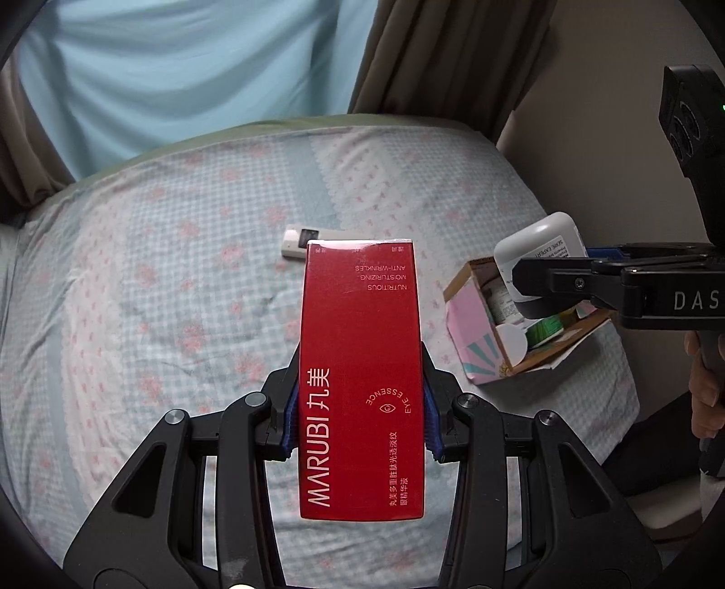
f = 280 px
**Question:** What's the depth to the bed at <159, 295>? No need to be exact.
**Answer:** 37 centimetres, roughly.

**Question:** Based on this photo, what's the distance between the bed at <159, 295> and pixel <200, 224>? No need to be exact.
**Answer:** That's roughly 15 centimetres.

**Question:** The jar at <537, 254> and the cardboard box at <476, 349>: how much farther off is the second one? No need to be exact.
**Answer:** Just about 25 centimetres.

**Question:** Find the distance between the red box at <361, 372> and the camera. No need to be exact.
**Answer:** That's 9 centimetres.

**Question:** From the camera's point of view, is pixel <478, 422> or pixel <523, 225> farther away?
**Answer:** It would be pixel <523, 225>.

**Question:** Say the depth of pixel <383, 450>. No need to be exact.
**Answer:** I'd estimate 8 centimetres.

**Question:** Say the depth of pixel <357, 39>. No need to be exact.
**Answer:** 65 centimetres, roughly.

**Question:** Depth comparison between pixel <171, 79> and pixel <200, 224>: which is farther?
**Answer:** I think pixel <171, 79>.

